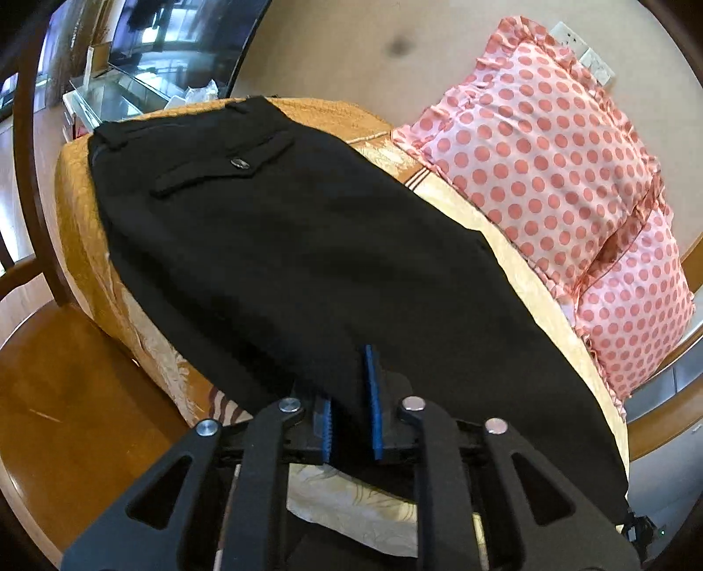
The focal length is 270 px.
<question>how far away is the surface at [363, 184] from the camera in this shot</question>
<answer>197 mm</answer>
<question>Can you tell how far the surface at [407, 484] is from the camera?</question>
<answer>102 mm</answer>
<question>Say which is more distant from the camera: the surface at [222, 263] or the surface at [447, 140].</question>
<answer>the surface at [447, 140]</answer>
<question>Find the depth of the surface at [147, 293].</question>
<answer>96 mm</answer>
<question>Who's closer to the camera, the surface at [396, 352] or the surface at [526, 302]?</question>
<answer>the surface at [396, 352]</answer>
